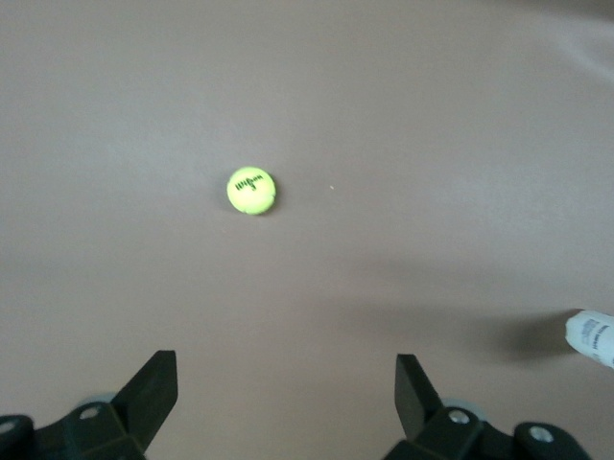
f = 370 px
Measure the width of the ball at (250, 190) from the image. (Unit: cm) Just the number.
7.1
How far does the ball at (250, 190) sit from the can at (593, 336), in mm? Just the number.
544
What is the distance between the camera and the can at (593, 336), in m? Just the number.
0.543
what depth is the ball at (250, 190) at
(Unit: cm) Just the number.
51.9
